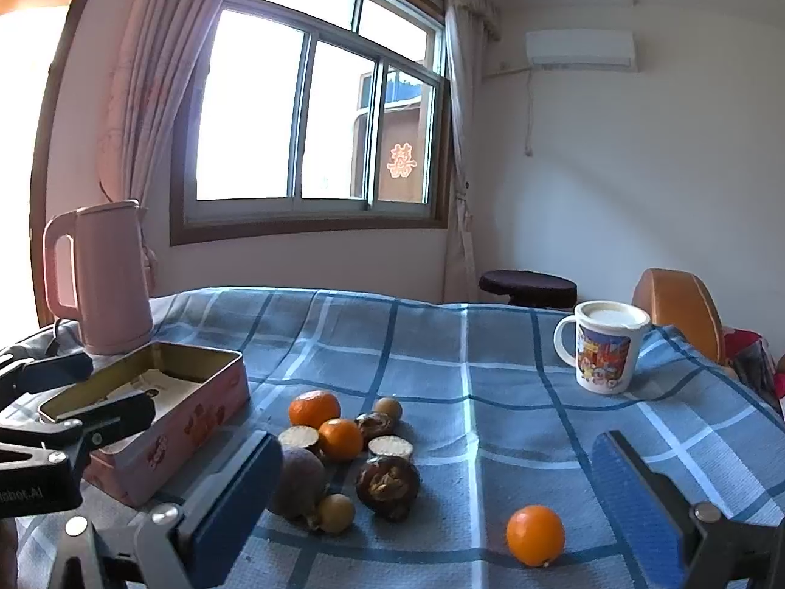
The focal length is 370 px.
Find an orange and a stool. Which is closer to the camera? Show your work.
Orange: at (535, 529), depth ≈ 18.9 cm
Stool: at (538, 291), depth ≈ 210.8 cm
Comparison: 18.9 < 210.8
Answer: orange
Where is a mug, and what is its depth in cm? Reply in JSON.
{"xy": [613, 329], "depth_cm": 38.5}
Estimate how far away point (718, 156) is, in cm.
167.4
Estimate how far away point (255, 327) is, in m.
0.51
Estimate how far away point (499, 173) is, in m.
2.57
